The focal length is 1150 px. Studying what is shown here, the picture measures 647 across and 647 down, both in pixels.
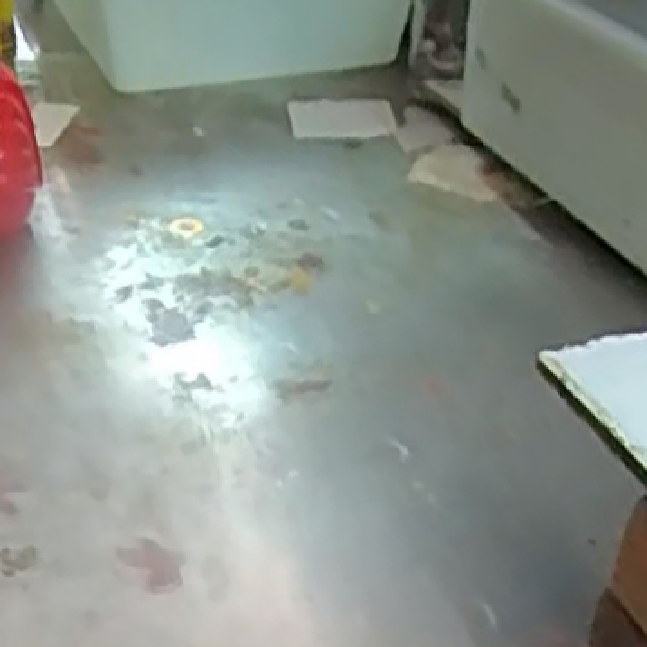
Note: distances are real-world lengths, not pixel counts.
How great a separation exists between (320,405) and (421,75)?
1.943ft

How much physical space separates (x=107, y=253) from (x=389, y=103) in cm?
41.3

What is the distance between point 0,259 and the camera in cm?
88.7

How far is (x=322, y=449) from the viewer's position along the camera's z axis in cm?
68.5

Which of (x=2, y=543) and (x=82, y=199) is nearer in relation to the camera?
(x=2, y=543)

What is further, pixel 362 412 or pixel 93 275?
pixel 93 275

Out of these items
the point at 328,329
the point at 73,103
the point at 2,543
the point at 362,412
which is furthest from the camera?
the point at 73,103

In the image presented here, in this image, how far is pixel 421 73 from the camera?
1220 mm

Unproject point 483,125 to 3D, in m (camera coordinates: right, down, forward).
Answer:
(0.134, -0.169, 1.008)

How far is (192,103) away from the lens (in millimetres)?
1186

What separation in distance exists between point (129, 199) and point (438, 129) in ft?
1.088

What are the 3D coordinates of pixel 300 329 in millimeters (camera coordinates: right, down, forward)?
(-17, 4, 805)

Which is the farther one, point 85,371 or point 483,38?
point 483,38

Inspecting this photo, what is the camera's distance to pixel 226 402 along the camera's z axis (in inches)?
28.58

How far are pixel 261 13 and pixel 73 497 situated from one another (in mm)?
671

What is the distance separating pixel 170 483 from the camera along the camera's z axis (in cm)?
65.1

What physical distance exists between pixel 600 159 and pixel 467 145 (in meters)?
0.218

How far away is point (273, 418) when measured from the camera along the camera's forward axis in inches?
28.14

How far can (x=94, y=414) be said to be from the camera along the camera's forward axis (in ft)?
2.286

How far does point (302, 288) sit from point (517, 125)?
0.243 metres

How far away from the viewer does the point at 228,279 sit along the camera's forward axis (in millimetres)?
866

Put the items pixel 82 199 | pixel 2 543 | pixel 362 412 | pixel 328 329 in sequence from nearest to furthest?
1. pixel 2 543
2. pixel 362 412
3. pixel 328 329
4. pixel 82 199

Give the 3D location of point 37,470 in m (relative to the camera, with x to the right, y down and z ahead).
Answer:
(-0.165, 0.085, 0.644)
